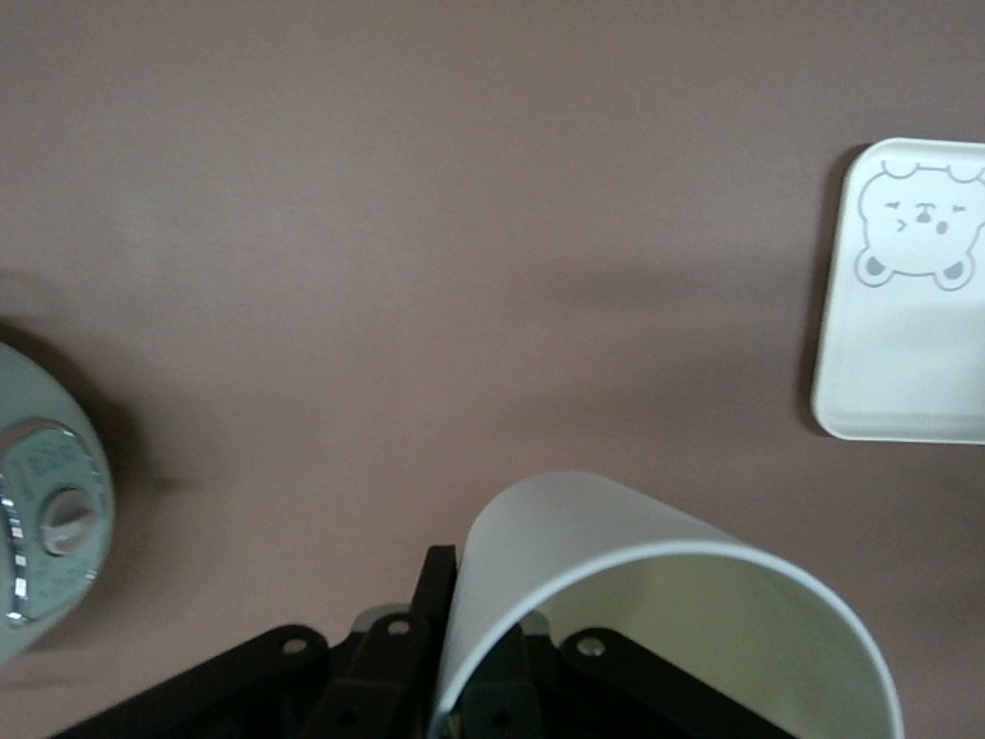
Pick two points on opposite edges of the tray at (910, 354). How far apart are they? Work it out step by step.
Physical size ≈ 22.5 cm
Opposite edges: (898, 139), (898, 441)
Size in pixels = 441 − 139 = 302 px
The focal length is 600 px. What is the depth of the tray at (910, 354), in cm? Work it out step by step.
Depth = focal length × physical size ÷ size in pixels = 600 × 22.5 ÷ 302 = 44.7 cm
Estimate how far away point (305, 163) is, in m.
0.408
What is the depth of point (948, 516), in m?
0.485
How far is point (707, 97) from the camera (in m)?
0.414
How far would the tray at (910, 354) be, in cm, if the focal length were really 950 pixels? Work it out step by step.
Depth = focal length × physical size ÷ size in pixels = 950 × 22.5 ÷ 302 = 70.8 cm
